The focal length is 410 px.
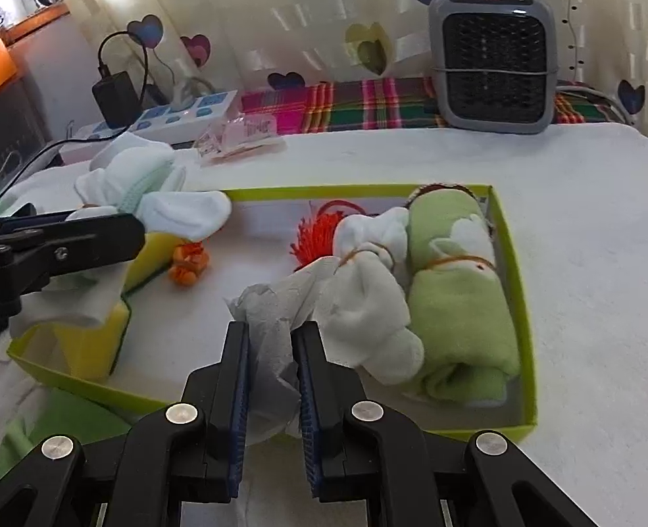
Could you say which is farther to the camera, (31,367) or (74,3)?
(74,3)

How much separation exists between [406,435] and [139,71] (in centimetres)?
53.8

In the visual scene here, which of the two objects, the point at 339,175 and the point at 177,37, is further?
the point at 177,37

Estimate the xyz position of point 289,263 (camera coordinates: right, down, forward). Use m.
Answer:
(-0.021, 0.000, 0.251)

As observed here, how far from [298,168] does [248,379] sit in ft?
0.857

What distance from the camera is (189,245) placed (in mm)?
249

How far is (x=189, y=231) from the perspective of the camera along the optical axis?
14.5 cm

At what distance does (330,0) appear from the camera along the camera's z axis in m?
0.394

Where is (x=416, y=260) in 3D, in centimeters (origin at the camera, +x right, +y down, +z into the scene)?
(4.5, -0.1, 19.4)

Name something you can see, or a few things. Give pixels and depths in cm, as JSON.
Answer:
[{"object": "grey heater", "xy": [495, 81], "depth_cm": 30.7}, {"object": "crumpled white tissue", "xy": [277, 311], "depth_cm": 11.5}, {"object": "orange tassel", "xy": [317, 232], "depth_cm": 23.5}, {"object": "rolled green cloth", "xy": [458, 304], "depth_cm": 16.2}]

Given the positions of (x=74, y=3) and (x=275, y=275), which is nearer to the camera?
(x=275, y=275)

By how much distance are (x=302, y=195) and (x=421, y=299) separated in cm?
11.6

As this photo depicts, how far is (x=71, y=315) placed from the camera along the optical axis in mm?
127

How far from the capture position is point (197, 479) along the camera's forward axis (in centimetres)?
6.5

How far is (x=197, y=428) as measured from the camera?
0.242 ft

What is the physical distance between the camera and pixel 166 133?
427mm

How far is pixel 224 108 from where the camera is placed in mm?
424

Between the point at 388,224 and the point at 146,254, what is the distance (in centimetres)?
15.4
